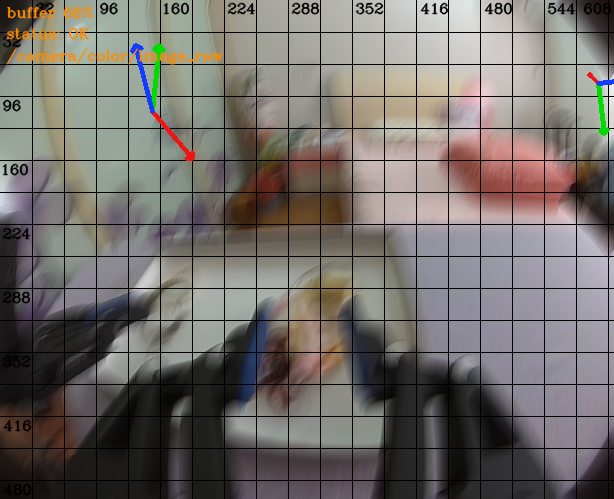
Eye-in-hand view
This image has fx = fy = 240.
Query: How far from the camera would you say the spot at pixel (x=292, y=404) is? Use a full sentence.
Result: Measured from the camera, the spot at pixel (x=292, y=404) is 151 mm away.
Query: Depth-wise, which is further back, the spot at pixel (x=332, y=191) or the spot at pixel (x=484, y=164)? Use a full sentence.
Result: Of the two, the spot at pixel (x=332, y=191) and the spot at pixel (x=484, y=164), the farther is the spot at pixel (x=332, y=191).
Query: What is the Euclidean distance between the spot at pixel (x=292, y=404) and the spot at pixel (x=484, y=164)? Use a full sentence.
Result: Measured point to point, the spot at pixel (x=292, y=404) and the spot at pixel (x=484, y=164) are 1103 mm apart.
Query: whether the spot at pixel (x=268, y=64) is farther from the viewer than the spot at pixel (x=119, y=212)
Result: Yes.
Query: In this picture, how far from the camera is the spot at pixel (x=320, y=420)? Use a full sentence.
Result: The depth at the spot at pixel (x=320, y=420) is 138 mm.
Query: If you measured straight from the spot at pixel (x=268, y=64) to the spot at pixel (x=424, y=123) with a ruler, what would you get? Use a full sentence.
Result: The distance from the spot at pixel (x=268, y=64) to the spot at pixel (x=424, y=123) is 1422 mm.
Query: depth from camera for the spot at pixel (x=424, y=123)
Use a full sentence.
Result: The estimated depth of the spot at pixel (x=424, y=123) from the camera is 1590 mm.
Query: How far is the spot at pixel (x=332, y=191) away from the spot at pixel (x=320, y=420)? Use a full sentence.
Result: The spot at pixel (x=320, y=420) lies at a distance from the spot at pixel (x=332, y=191) of about 1868 mm.
